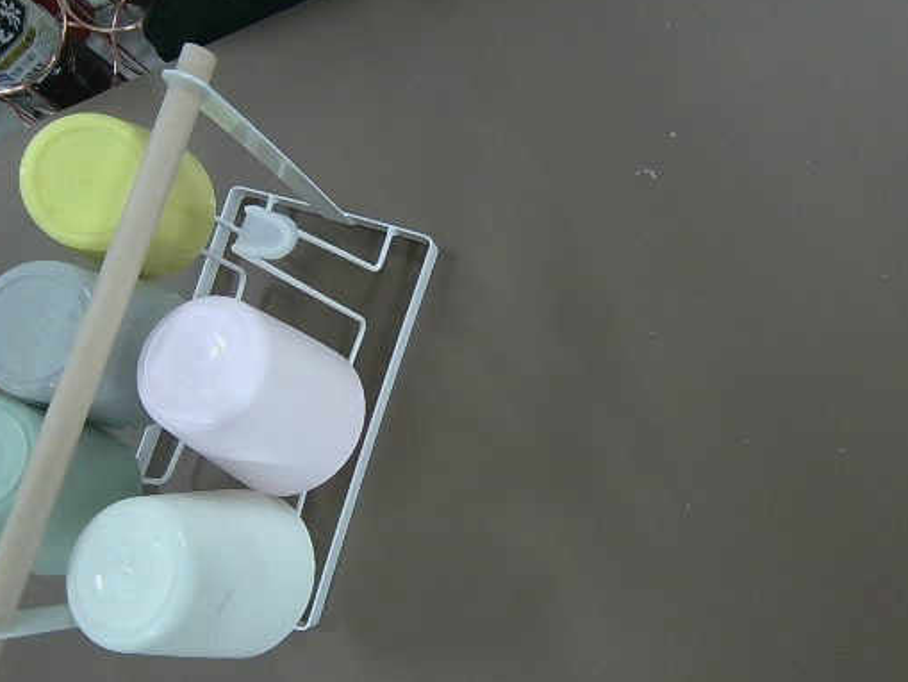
Input: how wide would u say the cup at pixel (189, 573) is
Output: 6.3 centimetres.
Input: Can you tell how far the cup at pixel (189, 573) is from the camera?
Output: 30.9 centimetres.
Input: Check the length of the cup at pixel (189, 573).
Output: 10.0 centimetres.
